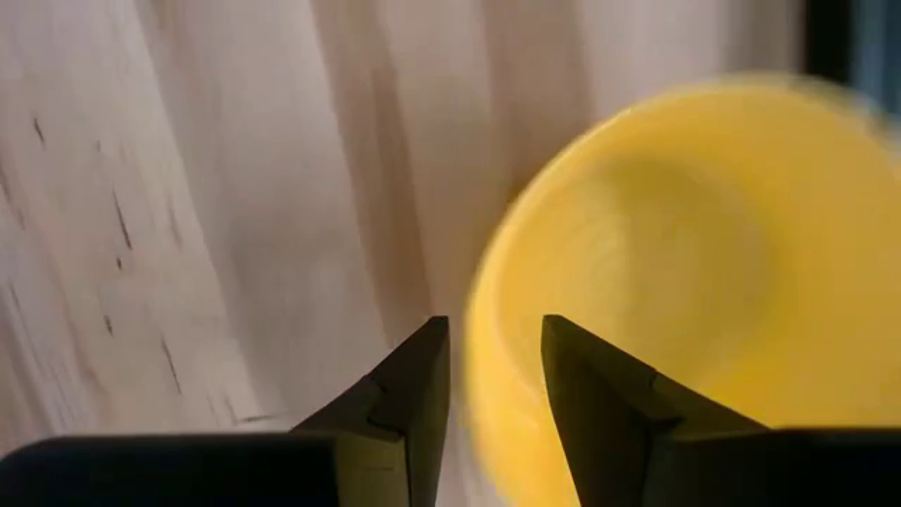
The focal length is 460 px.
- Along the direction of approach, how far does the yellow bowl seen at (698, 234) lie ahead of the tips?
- About 0.051 m.
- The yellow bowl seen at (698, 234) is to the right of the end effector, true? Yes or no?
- Yes
